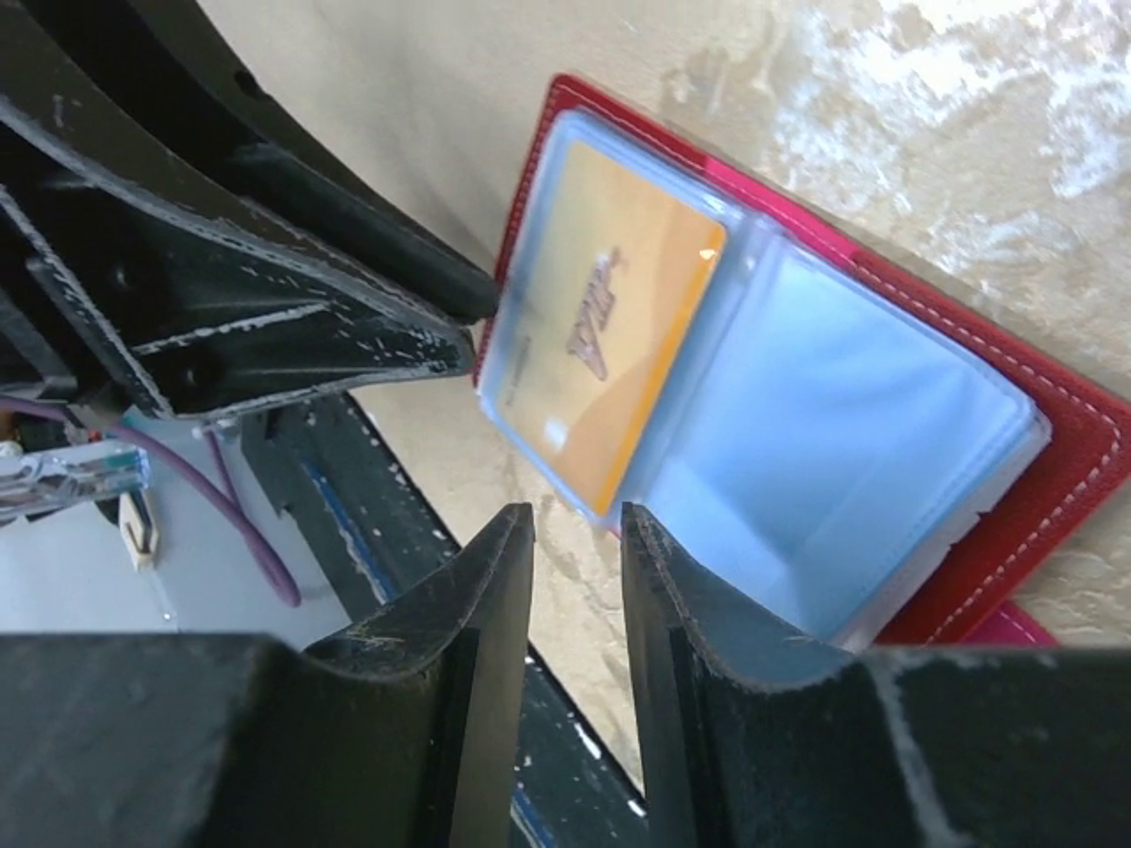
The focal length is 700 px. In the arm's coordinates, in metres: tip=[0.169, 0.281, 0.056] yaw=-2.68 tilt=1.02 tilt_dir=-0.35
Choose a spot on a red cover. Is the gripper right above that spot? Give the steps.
Red cover: pixel (1085, 463)
Where the gripper would land: (674, 488)
Gap right in the image ≈ 0.081 m
Gap up in the image ≈ 0.020 m
Image right, in the arm's axes = (cos(yaw), sin(yaw)) = (cos(-2.68), sin(-2.68)) = (-0.895, -0.445)
Image up, in the arm's axes = (-sin(yaw), cos(yaw)) = (0.445, -0.895)
Move = gap right × image right + gap up × image up = 0.081 × (-0.895, -0.445) + 0.020 × (0.445, -0.895) = (-0.064, -0.054) m
Goal = tip + move = (0.169, 0.281) + (-0.064, -0.054) = (0.105, 0.227) m
Length of the move = √((-0.064)² + (-0.054)²) = 0.084 m
Lined up (within 0.02 m)? 0.084 ≥ 0.02, so no
